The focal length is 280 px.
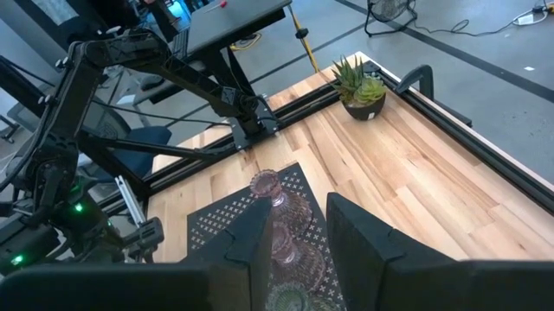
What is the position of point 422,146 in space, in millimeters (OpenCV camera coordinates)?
(301, -22, 566)

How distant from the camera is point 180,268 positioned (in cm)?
3.6

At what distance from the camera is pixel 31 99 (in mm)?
577

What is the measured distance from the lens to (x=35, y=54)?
13.197ft

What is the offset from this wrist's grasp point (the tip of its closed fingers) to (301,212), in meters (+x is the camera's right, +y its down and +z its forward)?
(0.028, 0.060, 0.291)

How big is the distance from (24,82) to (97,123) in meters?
1.64

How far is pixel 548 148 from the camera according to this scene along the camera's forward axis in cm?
131.7

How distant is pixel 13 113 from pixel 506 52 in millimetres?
3112

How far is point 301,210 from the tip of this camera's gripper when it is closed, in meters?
0.30

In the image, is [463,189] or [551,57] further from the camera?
[551,57]

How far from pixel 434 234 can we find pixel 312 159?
0.30 metres

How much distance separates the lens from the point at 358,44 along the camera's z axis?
264.1cm

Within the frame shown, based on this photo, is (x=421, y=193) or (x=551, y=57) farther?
(x=551, y=57)

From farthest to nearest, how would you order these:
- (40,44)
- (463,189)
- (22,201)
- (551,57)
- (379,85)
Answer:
(40,44), (551,57), (379,85), (463,189), (22,201)

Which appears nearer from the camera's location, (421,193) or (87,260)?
(87,260)

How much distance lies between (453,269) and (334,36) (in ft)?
10.59

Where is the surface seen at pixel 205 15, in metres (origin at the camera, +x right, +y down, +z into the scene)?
(-0.347, -0.710, 1.401)

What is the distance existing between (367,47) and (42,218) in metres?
2.69

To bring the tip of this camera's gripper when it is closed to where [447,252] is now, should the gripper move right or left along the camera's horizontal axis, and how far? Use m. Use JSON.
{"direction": "right", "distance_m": 0.253}

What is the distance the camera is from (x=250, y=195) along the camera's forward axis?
1.540 ft

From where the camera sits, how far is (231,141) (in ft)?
2.69

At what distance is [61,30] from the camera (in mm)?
4027

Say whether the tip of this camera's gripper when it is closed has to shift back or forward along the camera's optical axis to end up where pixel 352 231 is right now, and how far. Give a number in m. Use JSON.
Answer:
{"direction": "back", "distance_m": 0.031}

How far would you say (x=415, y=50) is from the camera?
223.6 centimetres

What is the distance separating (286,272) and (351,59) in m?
0.66

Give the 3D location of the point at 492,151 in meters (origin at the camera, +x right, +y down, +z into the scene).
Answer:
(0.381, -0.010, 0.484)

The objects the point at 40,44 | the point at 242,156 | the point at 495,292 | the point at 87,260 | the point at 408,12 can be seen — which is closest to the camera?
the point at 495,292
